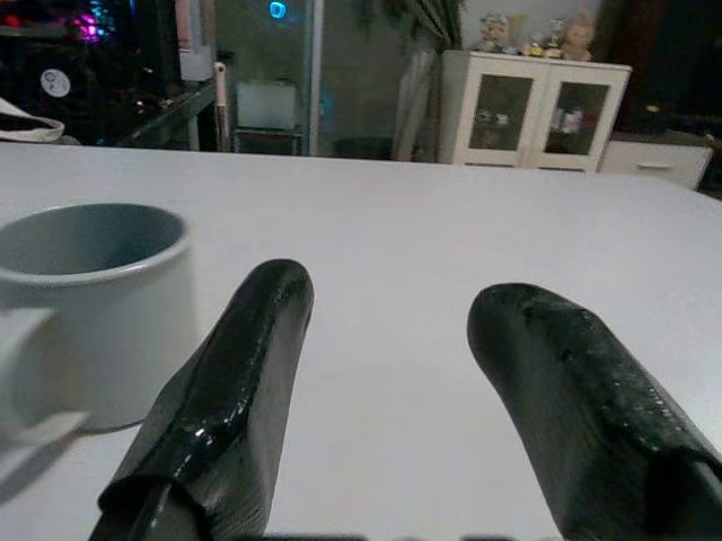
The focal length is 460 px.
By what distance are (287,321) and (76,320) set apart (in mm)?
126

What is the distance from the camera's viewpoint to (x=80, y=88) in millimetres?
879

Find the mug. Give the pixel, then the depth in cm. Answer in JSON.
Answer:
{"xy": [84, 306], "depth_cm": 16.7}

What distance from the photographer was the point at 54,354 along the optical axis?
16.9cm

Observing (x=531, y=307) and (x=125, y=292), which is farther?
(x=125, y=292)

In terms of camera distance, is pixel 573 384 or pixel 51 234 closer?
pixel 573 384

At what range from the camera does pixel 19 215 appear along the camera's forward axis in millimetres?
202

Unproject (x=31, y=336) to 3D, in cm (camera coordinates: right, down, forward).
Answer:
(-11.6, 2.5, 16.0)

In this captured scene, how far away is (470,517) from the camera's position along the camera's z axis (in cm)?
17.7

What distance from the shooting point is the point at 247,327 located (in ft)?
0.232

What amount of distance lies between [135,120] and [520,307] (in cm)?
103.0

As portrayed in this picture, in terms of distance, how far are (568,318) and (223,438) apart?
5.5 centimetres

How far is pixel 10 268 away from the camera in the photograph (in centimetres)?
19.8

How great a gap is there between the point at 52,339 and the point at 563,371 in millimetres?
174

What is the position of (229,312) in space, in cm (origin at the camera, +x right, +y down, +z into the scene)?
(-2.2, 0.8, 7.6)

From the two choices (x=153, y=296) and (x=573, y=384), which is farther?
(x=153, y=296)

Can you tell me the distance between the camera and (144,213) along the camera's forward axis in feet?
0.766

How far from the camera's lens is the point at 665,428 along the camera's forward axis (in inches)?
2.25

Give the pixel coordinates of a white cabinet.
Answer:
(536,112)
